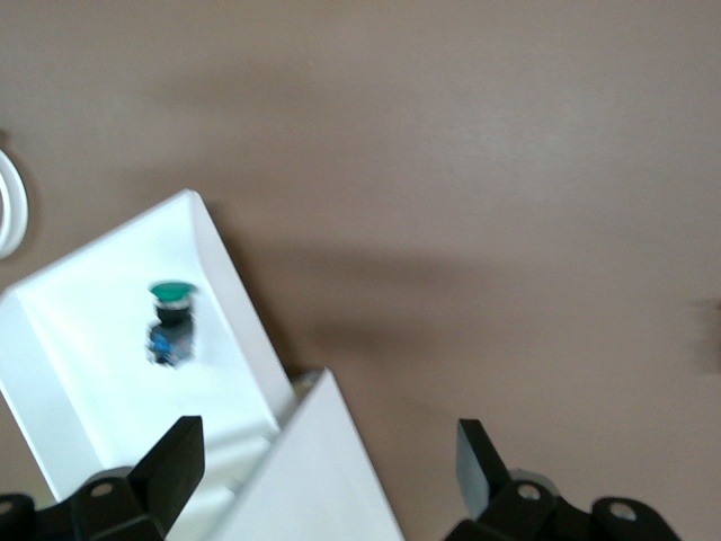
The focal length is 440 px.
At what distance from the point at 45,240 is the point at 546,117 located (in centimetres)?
60.6

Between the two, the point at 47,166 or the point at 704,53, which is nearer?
the point at 704,53

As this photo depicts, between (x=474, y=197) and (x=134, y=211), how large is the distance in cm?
39.5

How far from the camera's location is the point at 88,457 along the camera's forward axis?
1.642 feet

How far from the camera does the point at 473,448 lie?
12.6cm

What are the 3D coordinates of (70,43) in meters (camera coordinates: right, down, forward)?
(-0.337, -0.263, 0.496)

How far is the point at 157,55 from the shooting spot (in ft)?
1.58

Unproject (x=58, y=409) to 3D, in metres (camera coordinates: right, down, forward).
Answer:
(-0.346, 0.156, 0.489)

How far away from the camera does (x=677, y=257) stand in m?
0.42

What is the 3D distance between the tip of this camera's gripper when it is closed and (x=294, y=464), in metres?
0.23

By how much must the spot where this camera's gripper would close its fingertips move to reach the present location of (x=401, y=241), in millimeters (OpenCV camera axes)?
(52, -92, 305)

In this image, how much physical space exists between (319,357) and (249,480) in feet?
0.69

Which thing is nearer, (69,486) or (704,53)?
(704,53)

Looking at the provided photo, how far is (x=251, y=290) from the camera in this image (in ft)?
1.67

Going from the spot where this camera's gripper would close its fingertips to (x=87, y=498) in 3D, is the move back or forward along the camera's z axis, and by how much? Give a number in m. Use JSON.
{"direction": "back", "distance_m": 0.060}

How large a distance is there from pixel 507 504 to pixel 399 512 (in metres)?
0.49

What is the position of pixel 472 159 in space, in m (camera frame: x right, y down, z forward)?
(0.111, -0.114, 0.441)

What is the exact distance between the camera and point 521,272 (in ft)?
1.48

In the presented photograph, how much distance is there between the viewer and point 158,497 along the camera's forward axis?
0.12 metres

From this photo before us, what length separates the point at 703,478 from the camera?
1.496 feet

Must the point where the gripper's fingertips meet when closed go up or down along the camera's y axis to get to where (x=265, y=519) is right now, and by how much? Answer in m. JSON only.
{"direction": "down", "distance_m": 0.112}

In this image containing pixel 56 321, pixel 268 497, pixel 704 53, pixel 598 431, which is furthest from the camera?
pixel 56 321

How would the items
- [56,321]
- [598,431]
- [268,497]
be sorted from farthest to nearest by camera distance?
[56,321]
[598,431]
[268,497]

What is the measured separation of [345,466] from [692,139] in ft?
1.52

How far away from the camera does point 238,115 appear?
1.562 ft

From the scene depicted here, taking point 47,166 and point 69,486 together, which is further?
point 47,166

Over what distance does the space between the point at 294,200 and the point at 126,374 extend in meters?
0.29
